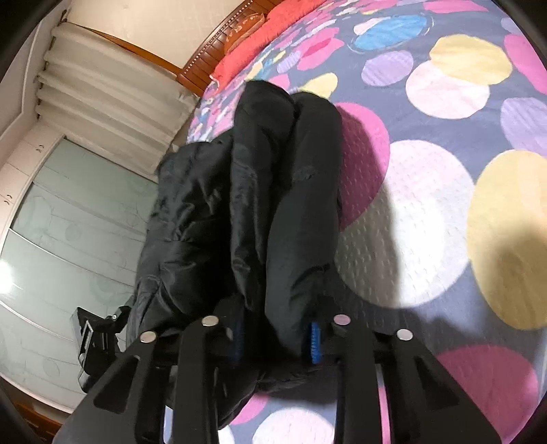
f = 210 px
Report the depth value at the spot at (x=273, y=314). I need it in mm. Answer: 94 mm
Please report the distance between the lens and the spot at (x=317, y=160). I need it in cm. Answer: 12.3 cm
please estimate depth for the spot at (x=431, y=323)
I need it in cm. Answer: 8.3 cm
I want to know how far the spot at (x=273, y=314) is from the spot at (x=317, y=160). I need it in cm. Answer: 9.2 cm
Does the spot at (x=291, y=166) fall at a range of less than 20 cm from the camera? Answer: yes
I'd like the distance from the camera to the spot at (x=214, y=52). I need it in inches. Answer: 46.6 in
